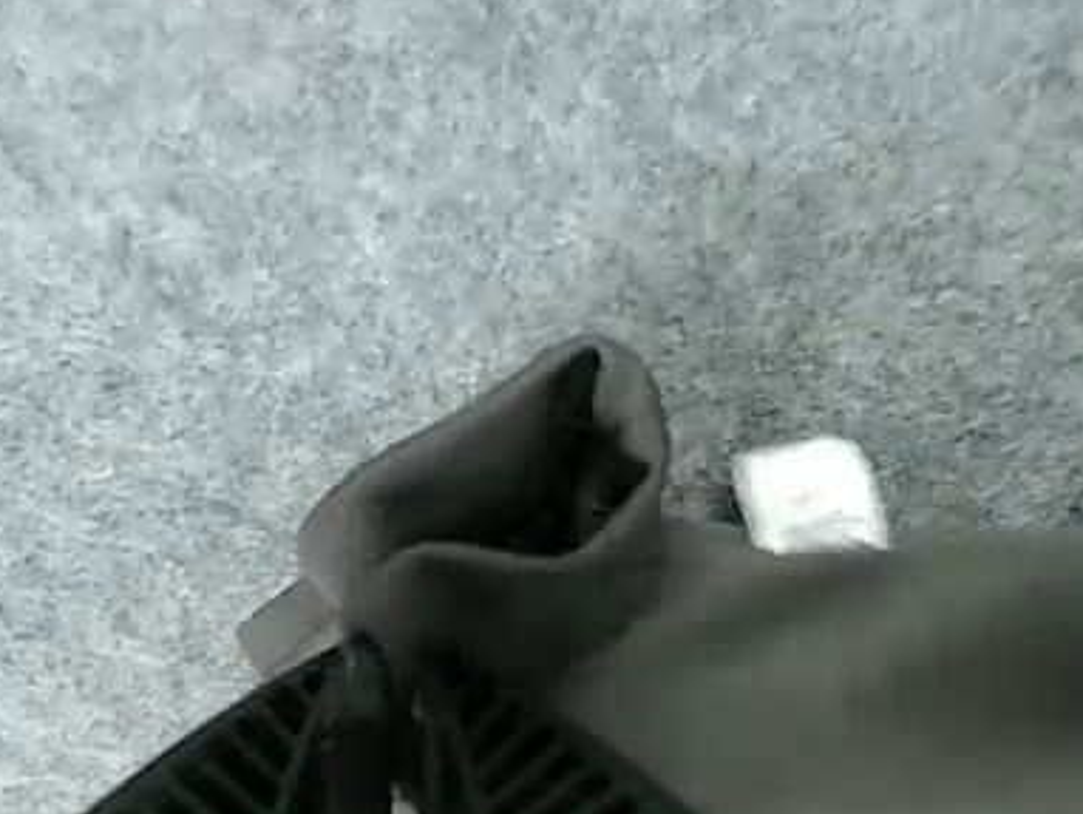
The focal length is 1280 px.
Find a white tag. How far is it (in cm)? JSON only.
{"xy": [809, 497], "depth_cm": 17.2}
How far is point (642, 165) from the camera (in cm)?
16.0
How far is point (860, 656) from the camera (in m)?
0.170
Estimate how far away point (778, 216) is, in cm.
16.3
